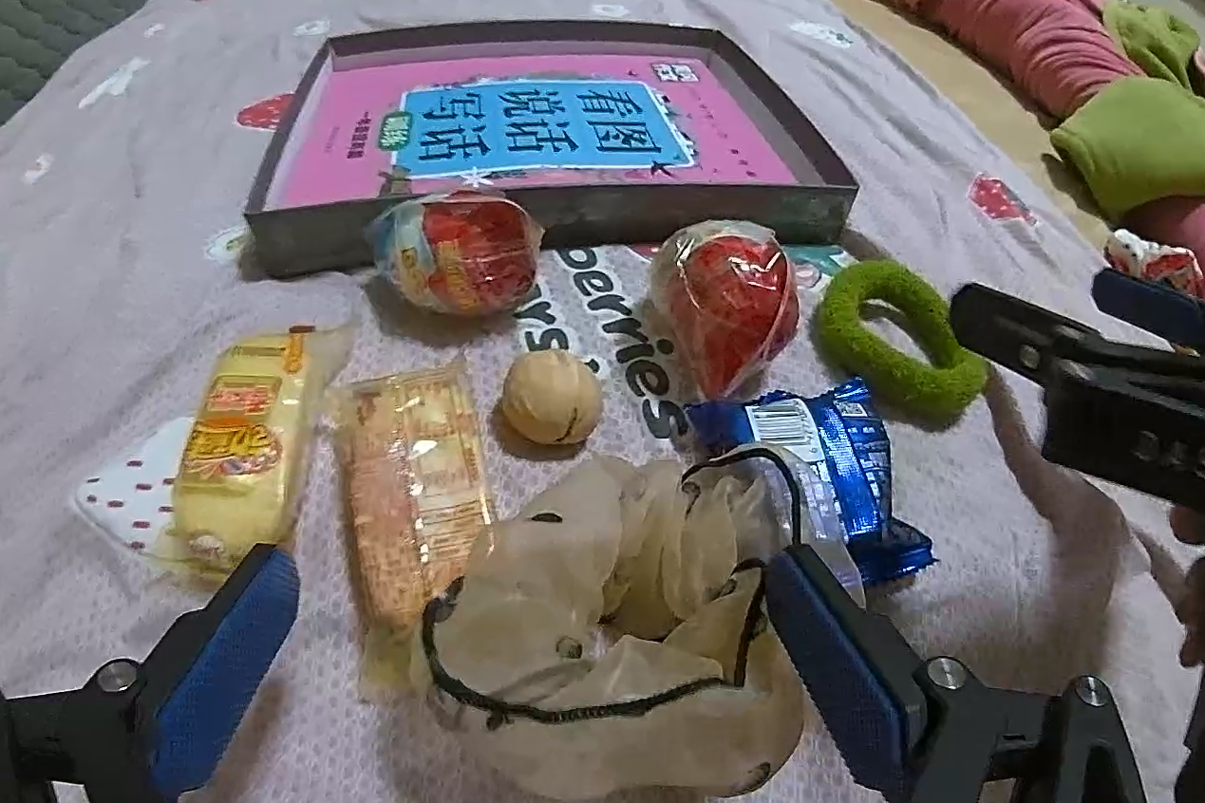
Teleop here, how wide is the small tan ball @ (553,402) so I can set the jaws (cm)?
about 3.4 cm
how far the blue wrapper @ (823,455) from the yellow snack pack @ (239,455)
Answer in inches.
about 6.9 in
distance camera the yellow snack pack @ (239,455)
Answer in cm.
about 15.8 cm
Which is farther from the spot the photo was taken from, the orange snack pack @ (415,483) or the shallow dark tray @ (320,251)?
the shallow dark tray
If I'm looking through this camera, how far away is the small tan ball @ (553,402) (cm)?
about 18.3 cm
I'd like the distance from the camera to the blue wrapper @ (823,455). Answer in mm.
about 162 mm
